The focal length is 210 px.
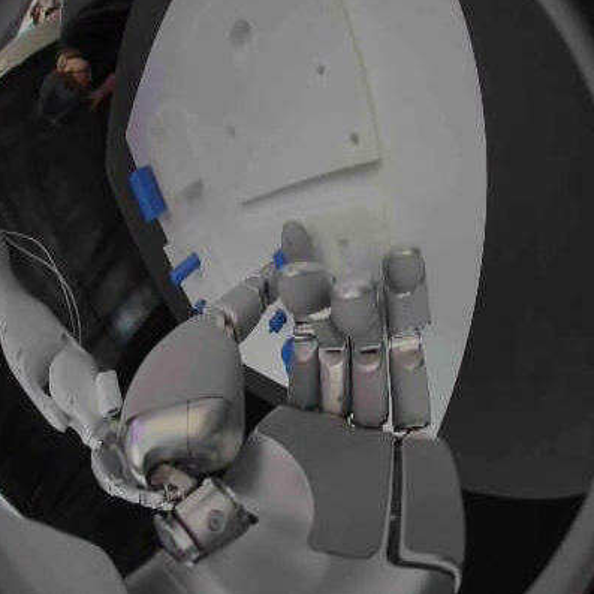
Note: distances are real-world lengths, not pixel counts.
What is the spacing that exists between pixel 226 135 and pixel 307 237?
0.272ft

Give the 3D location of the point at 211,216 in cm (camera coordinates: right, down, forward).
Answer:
(-8.6, -6.5, 18.4)

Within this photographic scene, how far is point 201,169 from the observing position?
0.514 feet

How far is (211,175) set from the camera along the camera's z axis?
0.154m

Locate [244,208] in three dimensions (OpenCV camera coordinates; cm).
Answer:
(-4.3, -5.8, 15.4)

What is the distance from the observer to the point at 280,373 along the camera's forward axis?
291 millimetres

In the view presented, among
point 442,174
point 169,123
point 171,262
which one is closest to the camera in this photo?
point 442,174

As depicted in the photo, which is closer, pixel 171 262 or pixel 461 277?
pixel 461 277

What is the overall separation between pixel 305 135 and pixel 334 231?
46 mm

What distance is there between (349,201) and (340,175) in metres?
0.012

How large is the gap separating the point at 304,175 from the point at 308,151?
0.012 metres

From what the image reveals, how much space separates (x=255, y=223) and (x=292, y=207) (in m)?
0.036

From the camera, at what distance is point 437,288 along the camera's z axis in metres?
0.101

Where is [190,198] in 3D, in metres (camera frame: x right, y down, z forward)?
(-0.115, -0.086, 0.189)

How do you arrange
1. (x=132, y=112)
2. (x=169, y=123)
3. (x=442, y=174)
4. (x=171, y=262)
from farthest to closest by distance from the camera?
(x=171, y=262) → (x=132, y=112) → (x=169, y=123) → (x=442, y=174)

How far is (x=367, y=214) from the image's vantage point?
9.8cm

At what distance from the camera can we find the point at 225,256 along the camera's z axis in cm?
20.1

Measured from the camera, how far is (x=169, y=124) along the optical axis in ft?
0.440

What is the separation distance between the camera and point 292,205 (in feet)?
0.424

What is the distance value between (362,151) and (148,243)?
50.4cm

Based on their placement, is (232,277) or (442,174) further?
(232,277)

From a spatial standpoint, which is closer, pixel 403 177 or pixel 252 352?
pixel 403 177

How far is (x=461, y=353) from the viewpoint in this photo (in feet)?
0.359
